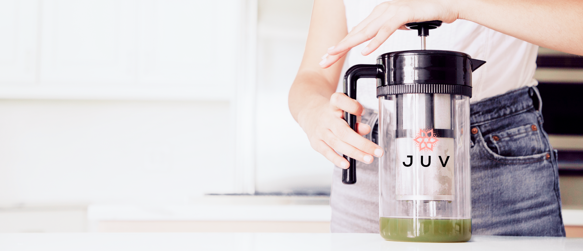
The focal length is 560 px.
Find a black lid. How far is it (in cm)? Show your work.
Location: (427, 71)
Opposite edges: (385, 72), (485, 62)
Span in pixels = sqrt((485 - 385)^2 + (72 - 62)^2) = 100 px
Real span: about 11.7 cm
Distance = focal length * real span / span in pixels = 560 * 11.7 / 100 = 65.5 cm
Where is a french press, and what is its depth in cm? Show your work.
Location: (421, 141)
Opposite edges: (414, 24), (426, 240)
Span in pixels = sqrt((426 - 414)^2 + (240 - 24)^2) = 216 px
Real span: about 25.8 cm
Distance = focal length * real span / span in pixels = 560 * 25.8 / 216 = 66.9 cm
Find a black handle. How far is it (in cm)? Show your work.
Location: (351, 118)
Opposite edges: (346, 183), (362, 64)
Span in pixels = sqrt((362 - 346)^2 + (183 - 64)^2) = 120 px
Real span: about 14.6 cm
Distance = focal length * real span / span in pixels = 560 * 14.6 / 120 = 68.1 cm
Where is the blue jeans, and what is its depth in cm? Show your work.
Location: (494, 173)
Opposite edges: (330, 202), (555, 159)
Span in pixels = sqrt((555 - 330)^2 + (202 - 159)^2) = 229 px
Real span: about 37.8 cm
Distance = focal length * real span / span in pixels = 560 * 37.8 / 229 = 92.4 cm
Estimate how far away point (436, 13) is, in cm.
67.4
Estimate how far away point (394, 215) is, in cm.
69.7
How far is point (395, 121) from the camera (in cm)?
69.5
